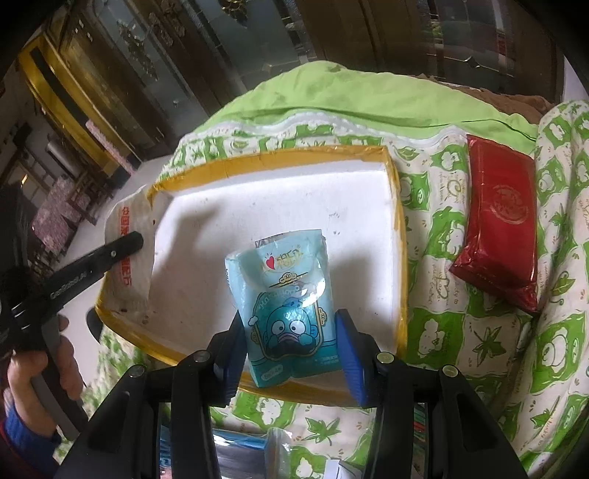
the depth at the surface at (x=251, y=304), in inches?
4.0 in
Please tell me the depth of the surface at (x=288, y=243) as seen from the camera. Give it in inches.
4.3 in
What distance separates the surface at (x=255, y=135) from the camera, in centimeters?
24.7 cm
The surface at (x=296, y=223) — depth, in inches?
7.7 in
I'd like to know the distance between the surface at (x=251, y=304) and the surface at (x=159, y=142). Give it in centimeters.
215.2 cm
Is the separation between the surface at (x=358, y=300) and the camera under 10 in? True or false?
true
